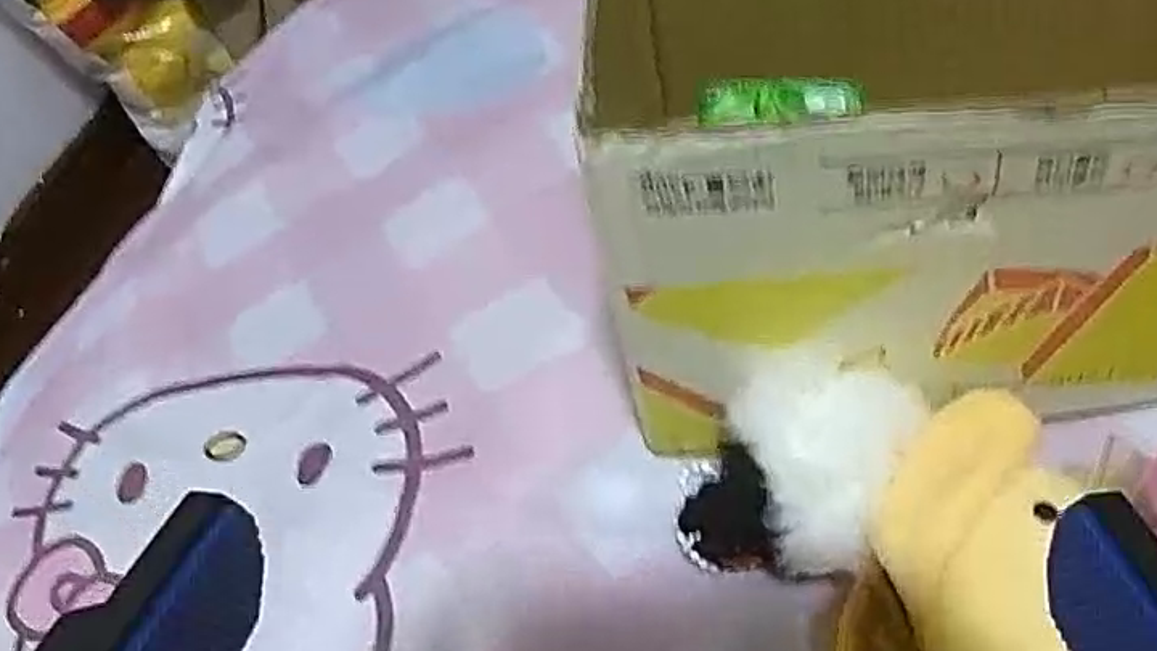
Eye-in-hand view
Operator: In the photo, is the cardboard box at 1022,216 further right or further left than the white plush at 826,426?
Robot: Right.
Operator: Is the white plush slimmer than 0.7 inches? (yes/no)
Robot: No.
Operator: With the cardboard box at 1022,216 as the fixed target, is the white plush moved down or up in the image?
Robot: Up.
